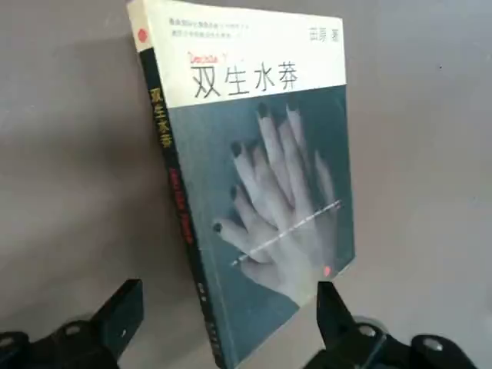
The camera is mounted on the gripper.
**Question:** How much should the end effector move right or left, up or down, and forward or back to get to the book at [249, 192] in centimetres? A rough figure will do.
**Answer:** right: 1 cm / up: 4 cm / forward: 4 cm

